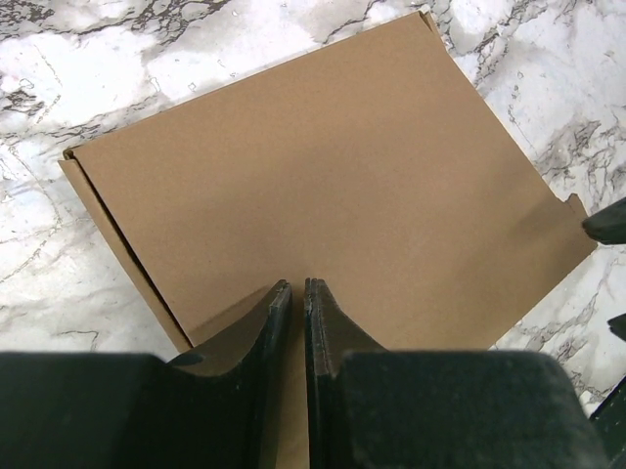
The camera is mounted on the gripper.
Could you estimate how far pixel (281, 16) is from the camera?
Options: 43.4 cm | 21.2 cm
21.2 cm
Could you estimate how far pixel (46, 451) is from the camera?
2.9 cm
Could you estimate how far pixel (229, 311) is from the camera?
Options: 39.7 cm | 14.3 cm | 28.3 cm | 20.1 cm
14.3 cm
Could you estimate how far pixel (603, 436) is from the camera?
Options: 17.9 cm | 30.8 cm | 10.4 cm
30.8 cm
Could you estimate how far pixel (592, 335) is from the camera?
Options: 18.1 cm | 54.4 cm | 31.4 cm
31.4 cm
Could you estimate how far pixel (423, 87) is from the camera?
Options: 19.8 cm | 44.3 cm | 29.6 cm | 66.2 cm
19.8 cm
